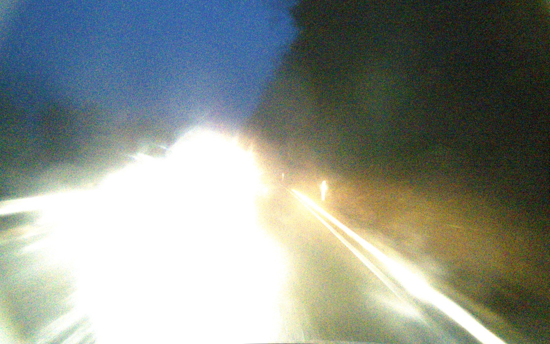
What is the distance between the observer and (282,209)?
18043 mm

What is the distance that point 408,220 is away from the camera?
38.7 ft

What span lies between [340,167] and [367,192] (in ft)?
45.5

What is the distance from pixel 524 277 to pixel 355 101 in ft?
86.3

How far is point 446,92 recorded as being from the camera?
50.5 ft

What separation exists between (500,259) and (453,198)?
4360mm

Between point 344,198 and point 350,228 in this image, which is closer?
point 350,228

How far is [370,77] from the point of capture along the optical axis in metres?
25.5

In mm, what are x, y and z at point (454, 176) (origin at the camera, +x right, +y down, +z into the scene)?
(4820, 199, 12737)

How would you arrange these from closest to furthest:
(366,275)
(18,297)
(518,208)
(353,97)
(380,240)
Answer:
1. (18,297)
2. (366,275)
3. (518,208)
4. (380,240)
5. (353,97)

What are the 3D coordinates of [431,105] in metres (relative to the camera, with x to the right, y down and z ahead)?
(5.82, -2.34, 17.72)

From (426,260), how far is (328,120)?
1254 inches

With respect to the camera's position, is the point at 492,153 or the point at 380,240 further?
the point at 492,153

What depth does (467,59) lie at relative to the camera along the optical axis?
1617 cm

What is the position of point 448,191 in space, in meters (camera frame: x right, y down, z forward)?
(4.35, 0.54, 11.90)

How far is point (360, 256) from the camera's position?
8.47 meters

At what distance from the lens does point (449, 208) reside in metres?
10.6

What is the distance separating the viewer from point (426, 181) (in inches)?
604

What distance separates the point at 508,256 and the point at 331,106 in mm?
33034

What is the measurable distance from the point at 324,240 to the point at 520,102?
25.0 feet

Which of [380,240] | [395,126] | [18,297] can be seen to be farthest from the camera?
[395,126]

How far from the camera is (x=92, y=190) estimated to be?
51.4 ft

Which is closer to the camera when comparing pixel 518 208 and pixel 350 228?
pixel 518 208
